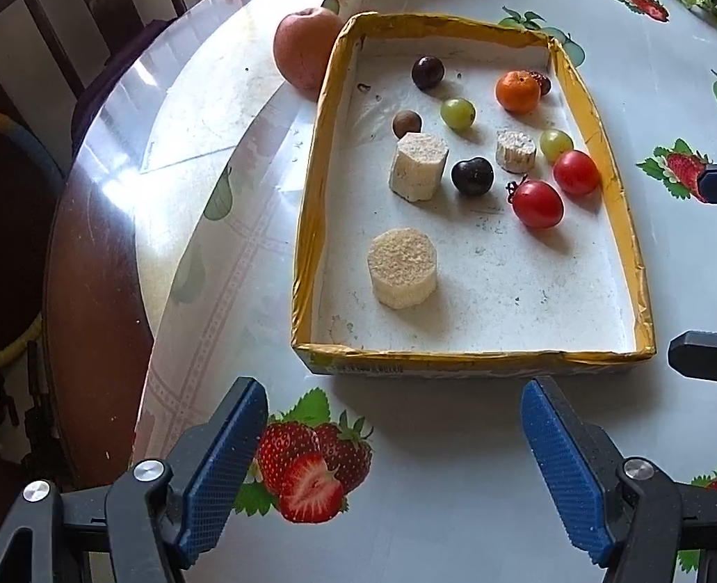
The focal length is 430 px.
Q1. Please give distance of the surface at (199, 68) from the surface at (567, 152).
A. 67.8 centimetres
B. 25.9 centimetres
C. 16.1 centimetres
D. 41.9 centimetres
A1. D

Q2. Could you estimate how far the surface at (125, 1) is from the camera?
A. 153.4 centimetres
B. 79.8 centimetres
C. 295.0 centimetres
A2. B

Q3. Which sits closer to the camera, the surface at (681, 377) or the surface at (567, 152), in this frame?
A. the surface at (681, 377)
B. the surface at (567, 152)
A3. A

Q4. So how far away from us is the surface at (199, 68) in this picture?
A. 77.2 centimetres
B. 43.9 centimetres
A4. B

Q5. Can you tell how far the surface at (215, 175) is from the camera?
A. 35.4 centimetres
B. 66.8 centimetres
C. 18.7 centimetres
A5. A

Q6. Measure how far the surface at (125, 1) and the surface at (215, 175) are from each other.
A. 50.5 centimetres
B. 167.4 centimetres
C. 91.9 centimetres
D. 27.7 centimetres
A6. C

Q7. Which would the camera see as farther away: the surface at (373, 305) or the surface at (236, 473)?
A. the surface at (373, 305)
B. the surface at (236, 473)
A7. A

